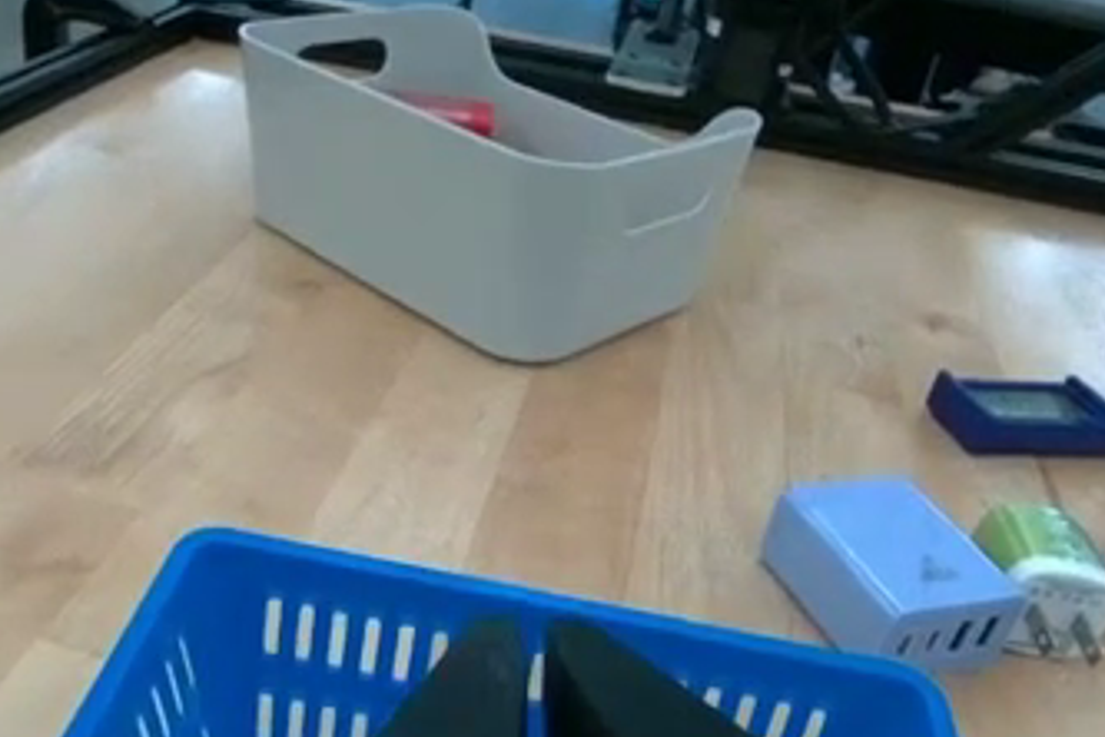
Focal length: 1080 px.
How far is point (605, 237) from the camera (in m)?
0.392
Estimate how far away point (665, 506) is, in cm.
35.7
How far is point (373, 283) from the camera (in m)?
0.451
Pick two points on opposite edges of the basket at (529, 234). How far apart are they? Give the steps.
Real span ~ 20.7 cm
Opposite edges: (251, 105), (709, 263)
Apparent span = sqrt((709 - 251)**2 + (263 - 105)**2) = 484 px
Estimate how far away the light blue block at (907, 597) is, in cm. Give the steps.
Real span ~ 7.0 cm
Opposite edges: (796, 486), (976, 666)
Apparent span = sqrt((976 - 796)**2 + (666 - 486)**2) = 255 px
Depth = focal length * real span / apparent span = 1080 * 7.0 / 255 = 29.6 cm
